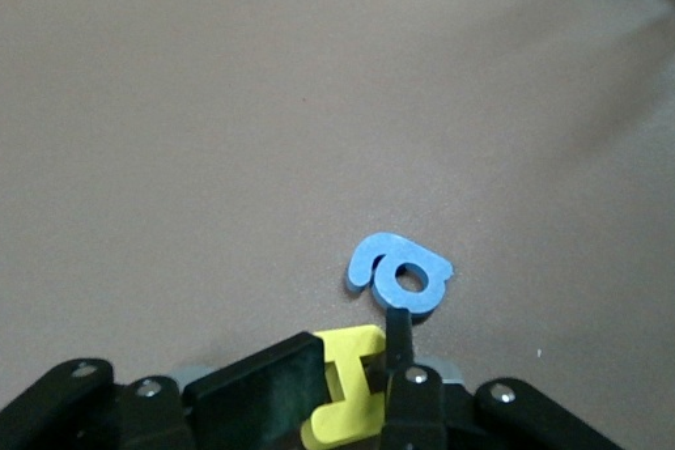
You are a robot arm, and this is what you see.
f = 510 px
Prompt: Hey, how wide's the blue letter @ (399,272), in mm? Digits only.
Response: 33

Prompt: depth from camera for the yellow letter @ (347,389)
I need it in mm. Digits only.
Response: 140

Prompt: distance from camera to the blue letter @ (399,272), in mm? Digits only.
Response: 174

